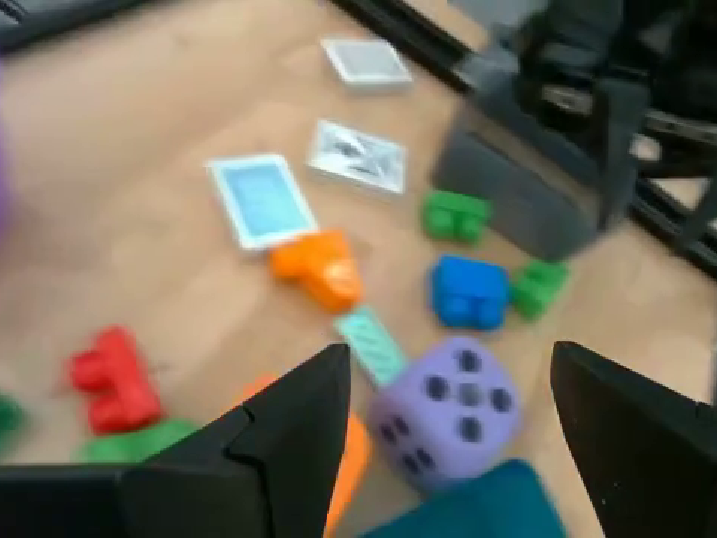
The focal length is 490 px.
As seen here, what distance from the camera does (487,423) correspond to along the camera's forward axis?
0.303m

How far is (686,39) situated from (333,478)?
0.937 feet

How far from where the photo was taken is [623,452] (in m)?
0.073

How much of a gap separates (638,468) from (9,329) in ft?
1.232

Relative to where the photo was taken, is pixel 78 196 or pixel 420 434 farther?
pixel 78 196

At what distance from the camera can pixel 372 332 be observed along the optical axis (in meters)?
0.400

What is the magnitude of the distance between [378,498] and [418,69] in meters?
0.514

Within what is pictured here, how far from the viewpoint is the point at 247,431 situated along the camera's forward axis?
0.068m

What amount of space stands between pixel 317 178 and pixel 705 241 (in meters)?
0.515

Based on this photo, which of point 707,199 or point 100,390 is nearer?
point 707,199

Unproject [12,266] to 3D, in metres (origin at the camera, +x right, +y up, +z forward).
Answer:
(-0.238, 0.001, 0.355)

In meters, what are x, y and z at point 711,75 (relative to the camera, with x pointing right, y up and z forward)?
(0.187, 0.103, 0.239)

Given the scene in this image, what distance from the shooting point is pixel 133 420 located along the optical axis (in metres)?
0.295

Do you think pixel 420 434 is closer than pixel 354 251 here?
Yes

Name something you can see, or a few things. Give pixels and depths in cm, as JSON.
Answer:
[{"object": "blue brick", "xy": [466, 289], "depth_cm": 42.5}, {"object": "green brick", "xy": [541, 284], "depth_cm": 45.2}]

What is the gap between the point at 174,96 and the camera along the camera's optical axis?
18.89 inches

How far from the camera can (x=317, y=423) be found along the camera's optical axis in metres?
0.080

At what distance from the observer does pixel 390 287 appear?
0.437 meters
